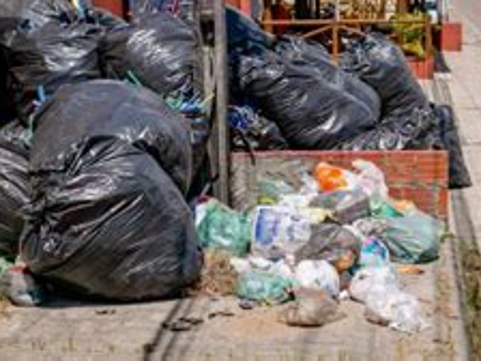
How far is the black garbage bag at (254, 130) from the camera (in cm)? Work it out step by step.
Edges: (230, 137), (284, 138)
True size: about 34.0 cm
Size in the image = sqrt((284 - 230)^2 + (138 - 137)^2) = 54 px
Focal length: about 1150 px
Distance = focal length * true size / size in the image = 1150 * 34.0 / 54 = 724.1 cm
